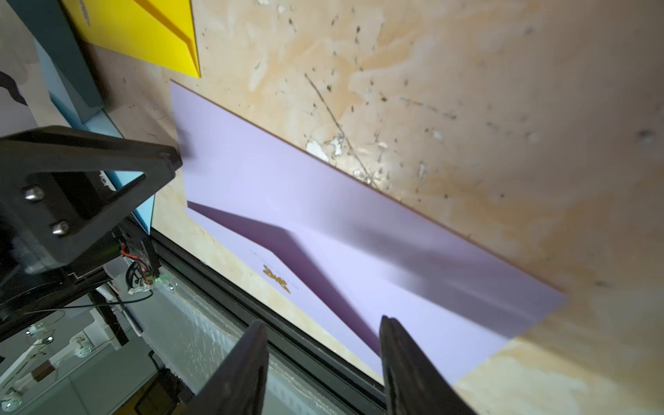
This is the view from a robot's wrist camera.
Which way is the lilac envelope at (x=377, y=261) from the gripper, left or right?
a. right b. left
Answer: a
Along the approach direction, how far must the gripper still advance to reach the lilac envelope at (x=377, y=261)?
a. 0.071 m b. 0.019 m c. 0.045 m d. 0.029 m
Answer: d
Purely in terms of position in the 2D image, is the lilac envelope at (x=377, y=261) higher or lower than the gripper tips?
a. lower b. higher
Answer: b
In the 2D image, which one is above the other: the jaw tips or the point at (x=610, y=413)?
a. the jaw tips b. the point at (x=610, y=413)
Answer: a
